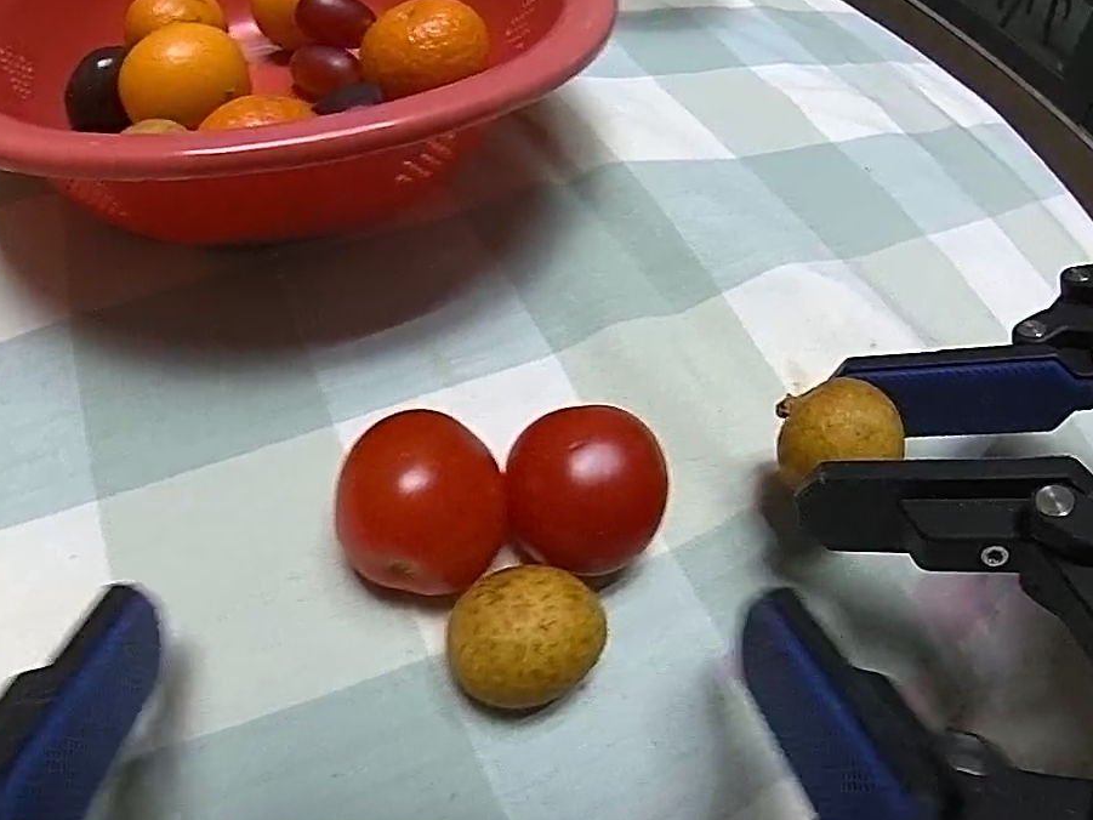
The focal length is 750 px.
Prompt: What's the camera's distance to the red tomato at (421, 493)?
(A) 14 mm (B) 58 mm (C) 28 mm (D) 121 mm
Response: (D)

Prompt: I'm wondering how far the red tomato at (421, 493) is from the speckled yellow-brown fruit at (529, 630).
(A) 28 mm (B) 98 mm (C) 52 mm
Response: (A)

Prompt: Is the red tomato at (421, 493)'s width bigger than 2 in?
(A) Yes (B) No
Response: (B)

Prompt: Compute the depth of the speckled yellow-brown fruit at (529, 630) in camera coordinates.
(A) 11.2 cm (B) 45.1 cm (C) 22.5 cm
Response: (A)

